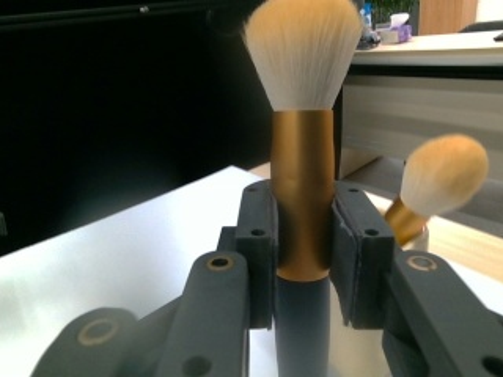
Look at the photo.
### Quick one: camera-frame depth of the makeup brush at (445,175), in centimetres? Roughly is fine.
About 19 centimetres from the camera.

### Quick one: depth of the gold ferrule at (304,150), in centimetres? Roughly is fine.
About 8 centimetres from the camera.

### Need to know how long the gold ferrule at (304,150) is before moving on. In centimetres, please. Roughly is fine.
My estimate is 4 centimetres.

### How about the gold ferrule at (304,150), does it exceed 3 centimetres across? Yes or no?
no

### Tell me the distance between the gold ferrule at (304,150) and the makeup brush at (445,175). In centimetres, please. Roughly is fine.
About 15 centimetres, straight-line.

